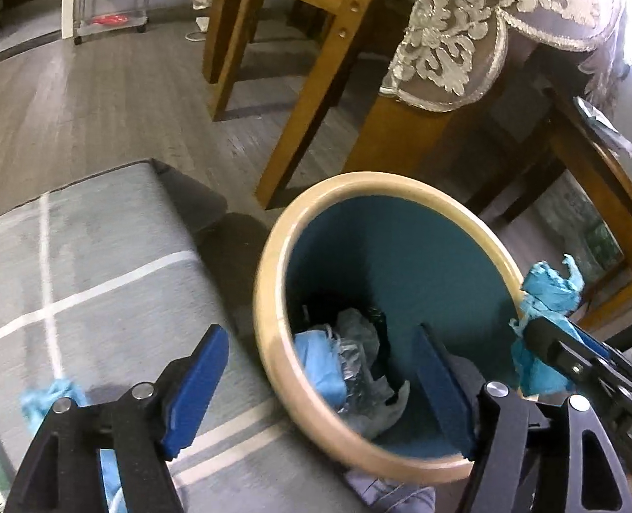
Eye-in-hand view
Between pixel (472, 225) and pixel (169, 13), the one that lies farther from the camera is pixel (169, 13).
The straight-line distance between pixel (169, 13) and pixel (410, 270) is 154.3 cm.
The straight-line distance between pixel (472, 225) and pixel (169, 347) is 28.7 cm.
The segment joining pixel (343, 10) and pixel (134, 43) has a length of 104.9 cm.
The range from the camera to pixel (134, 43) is 81.6 cm.
